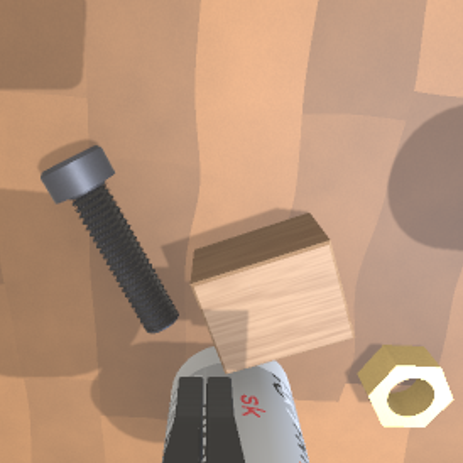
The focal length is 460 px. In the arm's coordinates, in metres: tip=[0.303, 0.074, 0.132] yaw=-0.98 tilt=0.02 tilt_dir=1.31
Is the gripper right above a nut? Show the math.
Nut: pixel (411, 399)
Spot straight below the gripper: (207, 298)
Gap right in the picture ≈ 0.095 m
Gap up in the picture ≈ -0.047 m
Picture right, in the arm's axes = (cos(yaw), sin(yaw)) = (cos(-0.98), sin(-0.98)) = (0.557, -0.830)
Picture up, in the arm's axes = (-sin(yaw), cos(yaw)) = (0.830, 0.557)
Move = gap right × picture right + gap up × picture up = 0.095 × (0.557, -0.830) + (-0.047) × (0.830, 0.557) = (0.014, -0.105) m
Target = tip + move = (0.303, 0.074) + (0.014, -0.105) = (0.317, -0.031) m
Length of the move = √(0.014² + (-0.105)²) = 0.106 m
Lined up (within 0.02 m)? 0.106 ≥ 0.02, so no
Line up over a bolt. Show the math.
Bolt: pixel (112, 234)
Spot straight below the gripper: (207, 298)
Gap right in the picture ≈ -0.035 m
Gap up in the picture ≈ 0.034 m
Picture right, in the arm's axes = (cos(yaw), sin(yaw)) = (cos(-0.98), sin(-0.98)) = (0.557, -0.830)
Picture up, in the arm's axes = (-sin(yaw), cos(yaw)) = (0.830, 0.557)
Move = gap right × picture right + gap up × picture up = -0.035 × (0.557, -0.830) + 0.034 × (0.830, 0.557) = (0.009, 0.048) m
Target = tip + move = (0.303, 0.074) + (0.009, 0.048) = (0.312, 0.122) m
Length of the move = √(0.009² + 0.048²) = 0.049 m
Lined up before moving (within 0.02 m)? 0.049 ≥ 0.02, so no
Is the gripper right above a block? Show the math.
Block: pixel (271, 293)
Spot straight below the gripper: (207, 298)
Gap right in the picture ≈ 0.022 m
Gap up in the picture ≈ 0.020 m
Picture right, in the arm's axes = (cos(yaw), sin(yaw)) = (cos(-0.98), sin(-0.98)) = (0.557, -0.830)
Picture up, in the arm's axes = (-sin(yaw), cos(yaw)) = (0.830, 0.557)
Move = gap right × picture right + gap up × picture up = 0.022 × (0.557, -0.830) + 0.020 × (0.830, 0.557) = (0.029, -0.007) m
Target = tip + move = (0.303, 0.074) + (0.029, -0.007) = (0.332, 0.067) m
Length of the move = √(0.029² + (-0.007)²) = 0.030 m
Lined up (within 0.02 m)? 0.030 ≥ 0.02, so no
